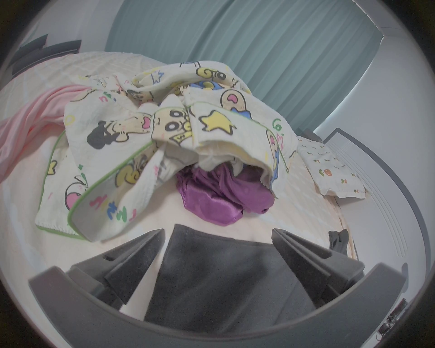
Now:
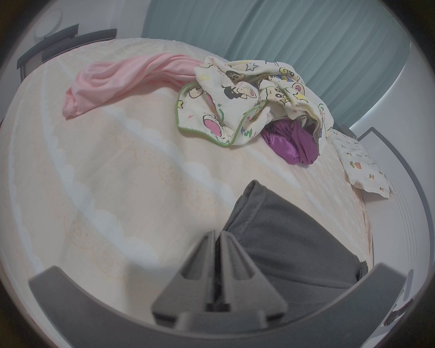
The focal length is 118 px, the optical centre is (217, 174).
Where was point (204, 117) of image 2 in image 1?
[68, 189]
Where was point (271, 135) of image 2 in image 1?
[188, 187]
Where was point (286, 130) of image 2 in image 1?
[210, 178]
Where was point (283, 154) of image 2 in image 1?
[210, 218]
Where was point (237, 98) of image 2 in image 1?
[110, 144]
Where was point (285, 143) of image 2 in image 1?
[211, 204]
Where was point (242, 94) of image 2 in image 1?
[118, 135]
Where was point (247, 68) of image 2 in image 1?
[153, 81]
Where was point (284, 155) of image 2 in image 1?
[211, 219]
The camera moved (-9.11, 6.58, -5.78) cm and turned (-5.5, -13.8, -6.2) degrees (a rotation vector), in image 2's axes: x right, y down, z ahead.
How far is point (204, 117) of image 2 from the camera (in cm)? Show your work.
In image 1: (68, 189)
Lens distortion: too large to triangulate
Depth by eye ≈ 14.1 cm
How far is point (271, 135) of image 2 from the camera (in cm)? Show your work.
In image 1: (188, 187)
Lens distortion: too large to triangulate
Depth by eye ≈ 17.7 cm
